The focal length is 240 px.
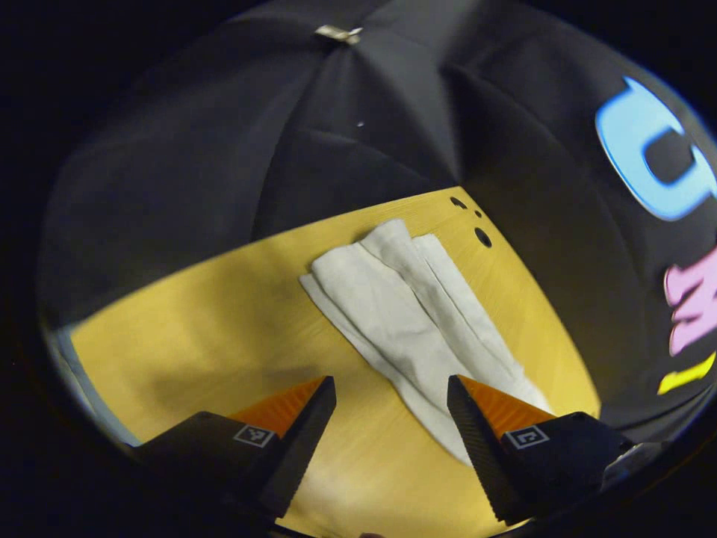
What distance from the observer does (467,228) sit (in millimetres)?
425

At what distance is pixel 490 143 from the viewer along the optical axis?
0.422 metres

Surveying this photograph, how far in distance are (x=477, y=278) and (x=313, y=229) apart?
270 millimetres

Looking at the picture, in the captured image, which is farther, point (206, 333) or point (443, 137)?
point (443, 137)

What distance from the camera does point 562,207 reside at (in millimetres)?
377

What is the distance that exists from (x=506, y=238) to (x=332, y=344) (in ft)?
1.866

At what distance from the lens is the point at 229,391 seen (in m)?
0.119

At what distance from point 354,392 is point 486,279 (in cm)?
31.6

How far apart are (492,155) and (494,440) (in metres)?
0.600

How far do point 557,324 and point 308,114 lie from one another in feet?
2.844

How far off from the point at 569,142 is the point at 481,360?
51.9 cm

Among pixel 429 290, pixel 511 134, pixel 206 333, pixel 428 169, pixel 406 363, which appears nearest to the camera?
pixel 206 333

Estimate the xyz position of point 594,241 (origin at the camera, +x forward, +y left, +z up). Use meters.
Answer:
(0.337, -0.528, 0.076)

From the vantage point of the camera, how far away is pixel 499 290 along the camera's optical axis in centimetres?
37.5

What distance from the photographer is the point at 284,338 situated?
161 millimetres

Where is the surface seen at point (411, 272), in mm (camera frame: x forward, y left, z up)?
(257, -58, -4)

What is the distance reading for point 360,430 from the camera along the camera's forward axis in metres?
0.141

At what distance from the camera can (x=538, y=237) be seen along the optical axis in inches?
18.27

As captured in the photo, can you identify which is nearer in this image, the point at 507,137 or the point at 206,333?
the point at 206,333

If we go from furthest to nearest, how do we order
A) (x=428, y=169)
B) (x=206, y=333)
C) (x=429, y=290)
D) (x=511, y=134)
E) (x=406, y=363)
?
(x=428, y=169)
(x=511, y=134)
(x=429, y=290)
(x=406, y=363)
(x=206, y=333)

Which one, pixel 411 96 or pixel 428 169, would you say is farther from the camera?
pixel 428 169

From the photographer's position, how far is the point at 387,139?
0.470 meters

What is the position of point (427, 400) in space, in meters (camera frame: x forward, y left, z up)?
(0.176, -0.057, -0.133)
